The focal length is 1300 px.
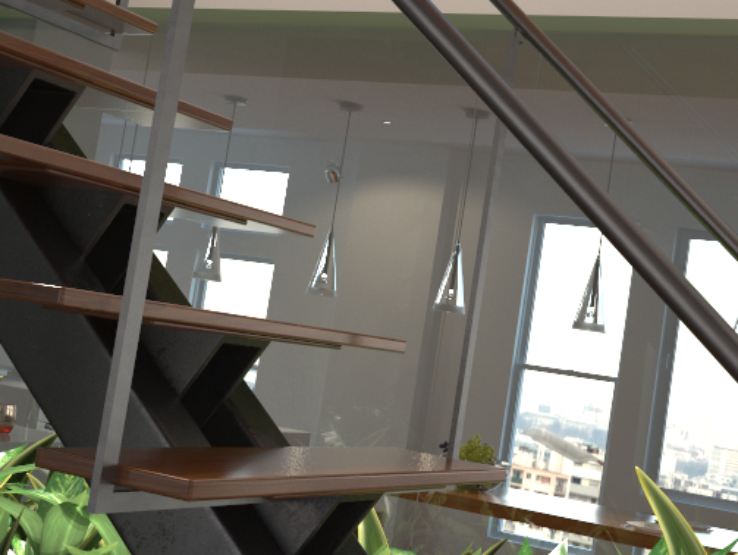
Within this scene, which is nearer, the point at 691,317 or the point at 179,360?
the point at 691,317

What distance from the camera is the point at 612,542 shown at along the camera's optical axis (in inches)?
131

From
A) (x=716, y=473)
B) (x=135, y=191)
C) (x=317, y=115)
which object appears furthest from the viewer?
(x=317, y=115)

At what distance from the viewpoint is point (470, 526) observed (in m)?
3.53

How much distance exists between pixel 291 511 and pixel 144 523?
0.18 metres

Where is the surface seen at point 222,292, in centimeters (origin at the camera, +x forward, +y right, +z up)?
(401, -44, -5)

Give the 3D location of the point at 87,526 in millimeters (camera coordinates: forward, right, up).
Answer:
(2781, -586, -519)

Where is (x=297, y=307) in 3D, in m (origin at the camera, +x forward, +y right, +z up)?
(3.88, -0.21, -0.09)

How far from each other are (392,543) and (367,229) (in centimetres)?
89

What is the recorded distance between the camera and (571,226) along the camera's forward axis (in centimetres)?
348

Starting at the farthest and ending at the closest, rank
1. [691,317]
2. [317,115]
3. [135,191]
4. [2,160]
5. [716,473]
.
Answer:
[317,115] > [716,473] > [135,191] > [2,160] > [691,317]

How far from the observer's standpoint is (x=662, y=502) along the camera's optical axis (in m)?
2.78

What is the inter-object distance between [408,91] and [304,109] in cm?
36

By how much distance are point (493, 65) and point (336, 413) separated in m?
1.09

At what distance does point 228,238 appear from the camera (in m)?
4.03

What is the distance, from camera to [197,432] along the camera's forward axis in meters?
1.66

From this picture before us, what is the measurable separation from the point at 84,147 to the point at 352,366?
4.17 feet

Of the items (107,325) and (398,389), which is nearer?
(107,325)

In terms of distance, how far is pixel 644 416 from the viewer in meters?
3.32

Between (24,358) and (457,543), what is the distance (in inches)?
80.0

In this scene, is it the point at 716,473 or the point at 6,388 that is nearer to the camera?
the point at 716,473

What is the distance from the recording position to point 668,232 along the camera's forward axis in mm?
3346

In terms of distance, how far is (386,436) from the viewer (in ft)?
12.1
